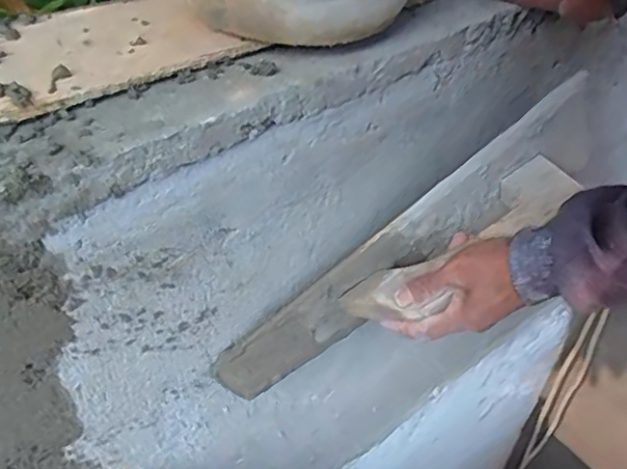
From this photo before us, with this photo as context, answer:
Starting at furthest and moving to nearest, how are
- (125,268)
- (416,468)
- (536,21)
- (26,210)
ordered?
(416,468)
(536,21)
(125,268)
(26,210)

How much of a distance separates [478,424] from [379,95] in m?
0.994

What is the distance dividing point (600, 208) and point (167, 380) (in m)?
0.335

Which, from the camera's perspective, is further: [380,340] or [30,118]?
[380,340]

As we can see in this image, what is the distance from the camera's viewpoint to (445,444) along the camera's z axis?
1.172 m

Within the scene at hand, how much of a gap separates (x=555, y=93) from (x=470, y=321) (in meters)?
0.205

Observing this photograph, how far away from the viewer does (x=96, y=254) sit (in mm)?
339

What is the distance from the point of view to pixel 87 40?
0.383 m

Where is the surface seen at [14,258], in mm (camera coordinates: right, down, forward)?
(-154, 13, 304)

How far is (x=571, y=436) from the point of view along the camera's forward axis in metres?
1.407

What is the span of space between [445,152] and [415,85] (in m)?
0.100

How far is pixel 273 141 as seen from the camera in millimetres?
379

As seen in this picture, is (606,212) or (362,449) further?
(362,449)

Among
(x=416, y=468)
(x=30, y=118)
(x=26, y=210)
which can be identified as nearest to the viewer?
(x=26, y=210)

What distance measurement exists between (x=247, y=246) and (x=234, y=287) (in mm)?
37

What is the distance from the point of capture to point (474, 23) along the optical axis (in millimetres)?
443

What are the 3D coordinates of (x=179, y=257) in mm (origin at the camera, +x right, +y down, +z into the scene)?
(-88, 15, 384)

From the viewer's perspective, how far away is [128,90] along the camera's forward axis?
1.144ft

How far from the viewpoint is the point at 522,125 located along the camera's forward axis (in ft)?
1.608

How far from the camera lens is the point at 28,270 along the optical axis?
1.031 feet

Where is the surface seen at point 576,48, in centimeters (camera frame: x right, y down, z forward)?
(25.5, -18.1, 57.2)

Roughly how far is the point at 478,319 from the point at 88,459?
0.311 metres

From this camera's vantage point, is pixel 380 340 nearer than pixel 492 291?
No
